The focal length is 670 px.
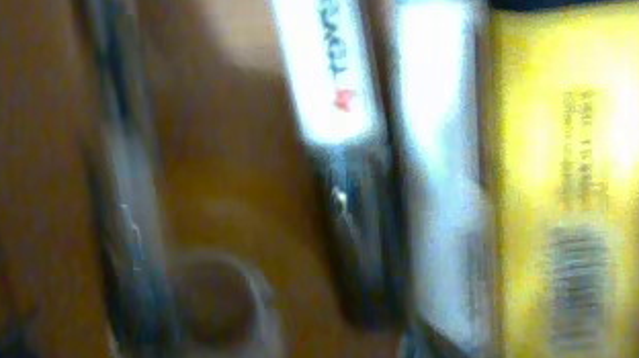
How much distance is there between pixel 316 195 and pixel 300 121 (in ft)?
0.047

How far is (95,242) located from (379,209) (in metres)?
0.057

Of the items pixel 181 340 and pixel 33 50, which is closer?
pixel 33 50

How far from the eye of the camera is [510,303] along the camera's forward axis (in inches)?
5.19

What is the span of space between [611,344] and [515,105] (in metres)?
0.053

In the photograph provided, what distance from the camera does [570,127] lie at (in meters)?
0.118

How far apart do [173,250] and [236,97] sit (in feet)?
0.102

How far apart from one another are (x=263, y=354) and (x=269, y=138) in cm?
4.4

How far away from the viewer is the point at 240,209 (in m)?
0.124

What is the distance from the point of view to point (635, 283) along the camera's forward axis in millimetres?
133

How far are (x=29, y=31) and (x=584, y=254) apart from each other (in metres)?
0.108

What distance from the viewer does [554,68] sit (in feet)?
0.372

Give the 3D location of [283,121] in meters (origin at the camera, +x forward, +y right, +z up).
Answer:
(0.126, -0.007, 0.011)

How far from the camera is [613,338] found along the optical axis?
13.6 centimetres

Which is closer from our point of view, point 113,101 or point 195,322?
point 113,101

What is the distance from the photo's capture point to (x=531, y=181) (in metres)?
0.122

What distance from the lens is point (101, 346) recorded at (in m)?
0.140

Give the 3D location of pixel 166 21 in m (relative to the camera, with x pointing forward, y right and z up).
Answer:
(0.116, -0.028, 0.029)

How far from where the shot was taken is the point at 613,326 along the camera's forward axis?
13.5 centimetres

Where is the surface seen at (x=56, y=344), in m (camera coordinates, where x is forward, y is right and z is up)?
(0.139, -0.056, -0.036)
